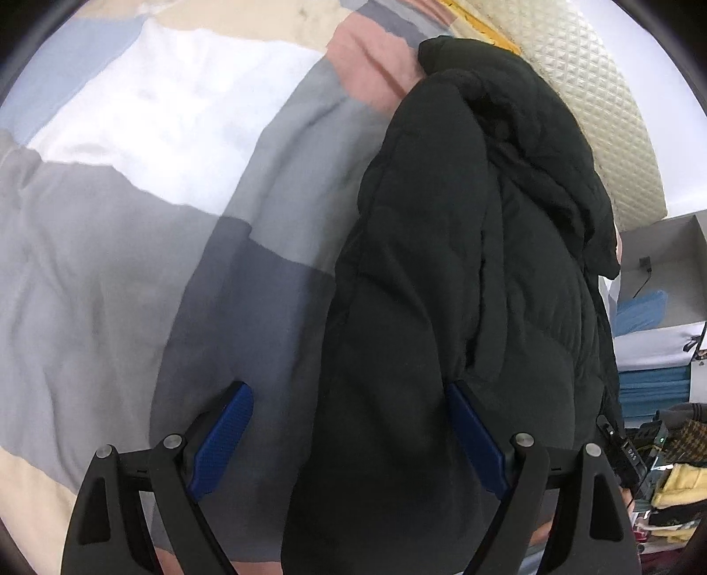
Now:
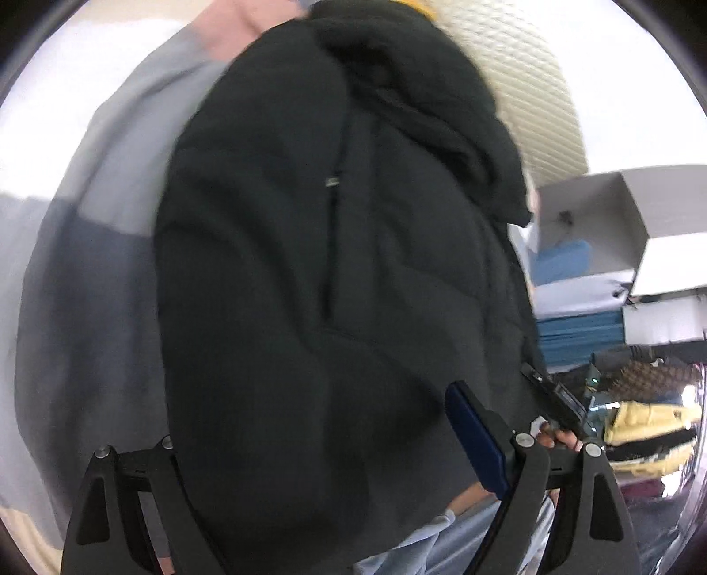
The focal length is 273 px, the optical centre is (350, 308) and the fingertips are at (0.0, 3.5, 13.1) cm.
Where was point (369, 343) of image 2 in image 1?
[494, 388]
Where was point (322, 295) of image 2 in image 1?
[469, 347]
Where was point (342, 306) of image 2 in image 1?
[482, 358]
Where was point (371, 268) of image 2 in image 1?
[504, 324]
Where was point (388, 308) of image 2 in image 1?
[511, 360]
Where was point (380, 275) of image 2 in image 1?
[509, 330]
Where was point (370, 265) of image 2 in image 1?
[504, 321]
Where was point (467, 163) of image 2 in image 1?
[570, 219]
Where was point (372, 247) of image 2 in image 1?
[505, 303]
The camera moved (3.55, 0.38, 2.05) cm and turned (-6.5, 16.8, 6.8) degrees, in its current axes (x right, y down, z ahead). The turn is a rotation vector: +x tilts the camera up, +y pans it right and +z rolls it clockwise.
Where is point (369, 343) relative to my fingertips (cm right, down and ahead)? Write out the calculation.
Match in image 1: (494, 388)
Lens distortion: too large to triangulate
Depth ≈ 11.9 cm
Right of the camera = (x - centre x) * depth / focal length = (369 - 350) * 11.9 / 273 = 0.8 cm
Down from the camera = (y - centre y) * depth / focal length = (343 - 308) * 11.9 / 273 = 1.5 cm
Offset = (right, down, depth) - fingertips = (0.8, 1.5, 11.9) - (0.0, 3.5, 13.1) = (0.8, -2.0, -1.2) cm
Would closing now pinch that exact spot? no
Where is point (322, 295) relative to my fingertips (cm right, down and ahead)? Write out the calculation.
Match in image 1: (469, 347)
Lens distortion: too large to triangulate
Depth ≈ 11.1 cm
Right of the camera = (x - centre x) * depth / focal length = (322 - 350) * 11.1 / 273 = -1.1 cm
Down from the camera = (y - centre y) * depth / focal length = (295 - 308) * 11.1 / 273 = -0.5 cm
Offset = (right, down, depth) - fingertips = (-1.1, -0.5, 11.1) - (0.0, 3.5, 13.1) = (-1.1, -4.0, -2.0) cm
Would closing now pinch that exact spot? no
